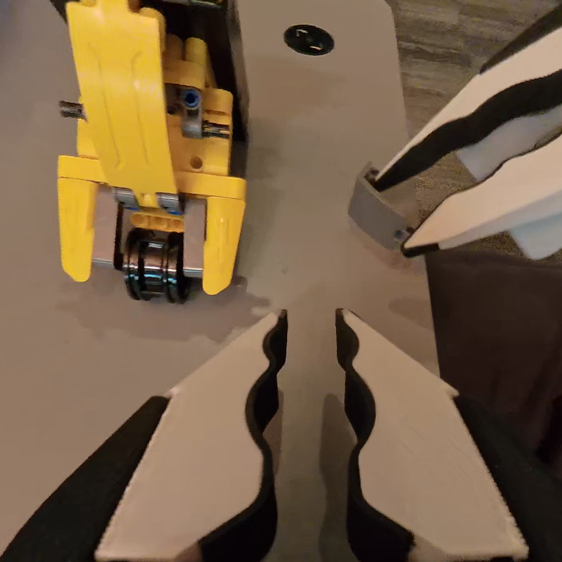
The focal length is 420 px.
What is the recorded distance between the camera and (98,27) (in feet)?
0.444

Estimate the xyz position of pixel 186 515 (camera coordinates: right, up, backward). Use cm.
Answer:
(-1.6, -3.9, -6.4)

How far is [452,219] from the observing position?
0.571ft

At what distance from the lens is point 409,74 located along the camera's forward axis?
1661 millimetres

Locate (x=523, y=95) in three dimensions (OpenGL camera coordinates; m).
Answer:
(0.108, 0.078, -0.193)

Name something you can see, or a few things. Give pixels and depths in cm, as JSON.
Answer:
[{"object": "yellow brick-built vehicle model", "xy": [141, 102], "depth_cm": 14.3}, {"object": "round black grommet", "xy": [309, 40], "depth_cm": 32.2}]

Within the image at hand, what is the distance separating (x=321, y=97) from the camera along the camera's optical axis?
288mm

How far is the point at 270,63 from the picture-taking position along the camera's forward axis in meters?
0.302

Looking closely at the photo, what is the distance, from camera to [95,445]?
0.155 metres

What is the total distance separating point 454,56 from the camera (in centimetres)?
175.6

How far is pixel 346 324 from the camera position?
122 mm
